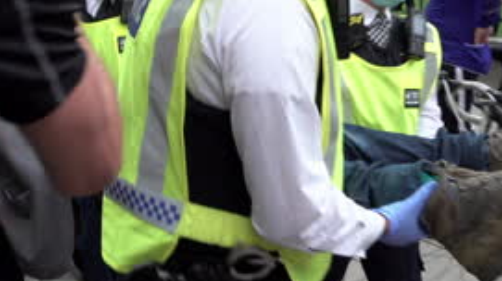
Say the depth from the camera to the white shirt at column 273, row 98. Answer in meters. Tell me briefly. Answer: Depth: 1.75 m.
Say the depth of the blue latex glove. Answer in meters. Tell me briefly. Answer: Depth: 1.97 m.
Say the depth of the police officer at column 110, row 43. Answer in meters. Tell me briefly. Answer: Depth: 3.18 m.
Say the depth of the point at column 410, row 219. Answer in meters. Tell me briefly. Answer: Depth: 1.98 m.
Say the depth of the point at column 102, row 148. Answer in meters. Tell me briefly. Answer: Depth: 1.49 m.
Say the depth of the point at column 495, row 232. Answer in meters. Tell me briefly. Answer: Depth: 2.00 m.
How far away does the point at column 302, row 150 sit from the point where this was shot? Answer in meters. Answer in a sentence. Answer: That's 1.79 m.
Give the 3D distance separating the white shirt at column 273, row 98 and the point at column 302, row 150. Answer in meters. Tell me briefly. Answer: roughly 0.11 m
